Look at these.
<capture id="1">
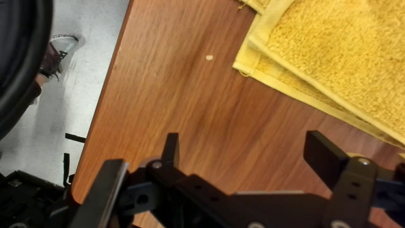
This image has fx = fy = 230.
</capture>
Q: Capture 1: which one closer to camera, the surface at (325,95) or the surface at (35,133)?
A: the surface at (325,95)
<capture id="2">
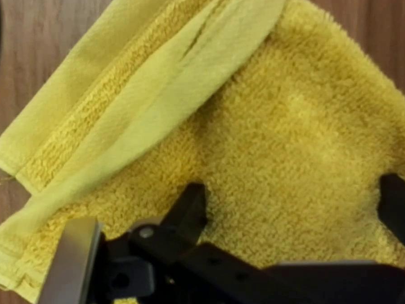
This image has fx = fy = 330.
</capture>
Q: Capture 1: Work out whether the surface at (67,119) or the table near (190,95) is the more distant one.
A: the surface at (67,119)
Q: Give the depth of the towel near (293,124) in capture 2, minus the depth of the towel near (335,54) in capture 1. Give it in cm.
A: -3.6 cm
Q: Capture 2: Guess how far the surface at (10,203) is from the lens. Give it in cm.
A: about 16.4 cm
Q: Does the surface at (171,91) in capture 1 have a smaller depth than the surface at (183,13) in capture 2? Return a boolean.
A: false
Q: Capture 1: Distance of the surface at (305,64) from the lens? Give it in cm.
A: about 18.3 cm
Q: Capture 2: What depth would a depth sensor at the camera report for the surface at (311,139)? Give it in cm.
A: about 14.6 cm
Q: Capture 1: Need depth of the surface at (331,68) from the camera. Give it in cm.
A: about 18.3 cm
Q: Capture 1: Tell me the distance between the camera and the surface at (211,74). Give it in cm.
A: about 19.5 cm
